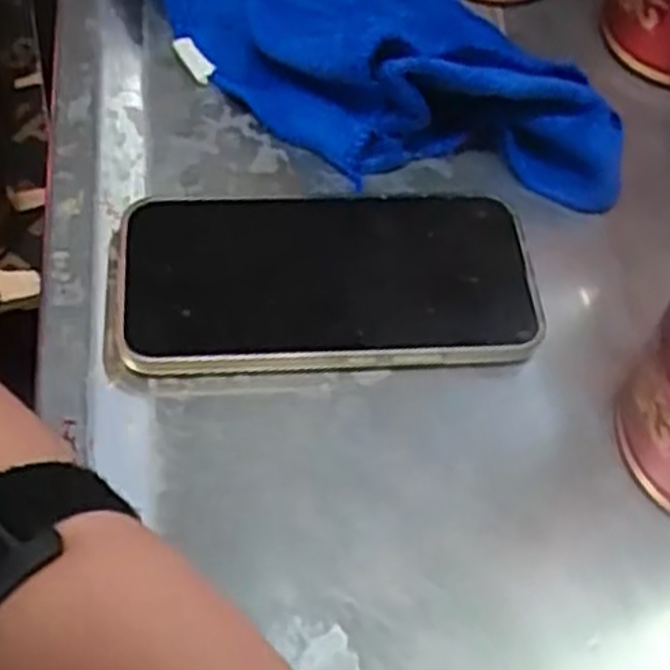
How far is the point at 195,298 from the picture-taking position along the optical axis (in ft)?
1.098

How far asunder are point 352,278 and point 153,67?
0.479 feet

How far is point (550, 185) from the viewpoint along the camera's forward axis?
39.5cm

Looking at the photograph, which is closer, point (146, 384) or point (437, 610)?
point (437, 610)

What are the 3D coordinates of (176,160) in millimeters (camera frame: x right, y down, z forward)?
(-67, -74, 382)

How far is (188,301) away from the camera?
33.4cm

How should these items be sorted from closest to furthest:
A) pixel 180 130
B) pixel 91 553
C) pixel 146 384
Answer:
pixel 91 553 → pixel 146 384 → pixel 180 130

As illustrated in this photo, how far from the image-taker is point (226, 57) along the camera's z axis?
1.338ft

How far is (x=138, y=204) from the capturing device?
356mm

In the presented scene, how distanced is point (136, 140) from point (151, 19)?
84 mm

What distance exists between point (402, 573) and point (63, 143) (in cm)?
21.3

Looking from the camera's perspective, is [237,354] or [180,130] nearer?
[237,354]

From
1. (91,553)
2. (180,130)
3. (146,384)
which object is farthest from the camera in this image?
(180,130)

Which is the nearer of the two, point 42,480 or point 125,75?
point 42,480

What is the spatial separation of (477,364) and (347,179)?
0.322 ft

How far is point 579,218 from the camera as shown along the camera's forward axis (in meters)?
0.399

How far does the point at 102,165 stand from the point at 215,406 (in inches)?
4.45

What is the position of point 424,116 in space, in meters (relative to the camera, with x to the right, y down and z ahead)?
(0.037, -0.091, 0.377)

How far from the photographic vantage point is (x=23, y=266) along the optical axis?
0.536m

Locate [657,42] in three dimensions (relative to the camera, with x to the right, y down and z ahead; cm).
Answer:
(14.9, -13.5, 41.7)

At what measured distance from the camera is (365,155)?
385mm

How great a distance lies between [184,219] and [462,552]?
0.527 feet

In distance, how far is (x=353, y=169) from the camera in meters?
0.386
